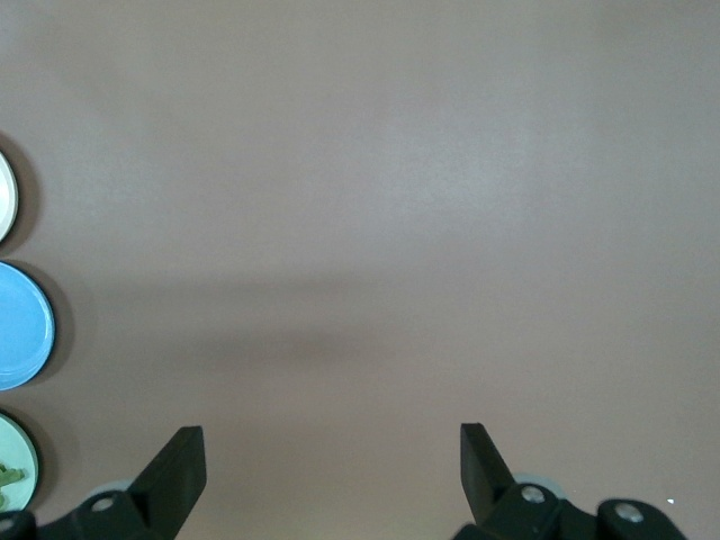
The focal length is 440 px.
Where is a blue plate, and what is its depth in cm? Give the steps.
Pixel: (26, 312)
Opposite edges: (27, 277), (27, 380)
Size in the image = 380 − 277 = 103 px
Actual size ≈ 15.8 cm
Depth = focal length × actual size ÷ size in the image = 440 × 15.8 ÷ 103 = 67.5 cm
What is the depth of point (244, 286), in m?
0.639
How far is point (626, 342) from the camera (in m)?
0.621
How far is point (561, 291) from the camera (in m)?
0.617
